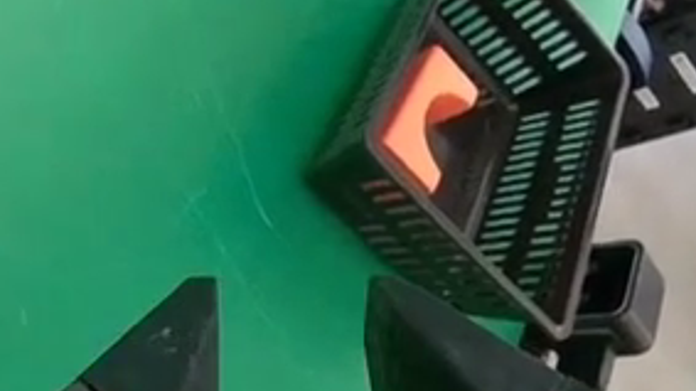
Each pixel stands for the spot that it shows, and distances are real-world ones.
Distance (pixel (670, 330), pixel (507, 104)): 74.2 inches
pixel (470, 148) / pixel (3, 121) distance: 8.8 inches
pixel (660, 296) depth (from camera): 15.1 inches
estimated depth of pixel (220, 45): 11.9 inches
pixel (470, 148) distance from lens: 15.3 inches
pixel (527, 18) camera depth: 15.0 inches
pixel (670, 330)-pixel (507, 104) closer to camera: Pixel (507, 104)
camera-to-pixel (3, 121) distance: 9.2 inches
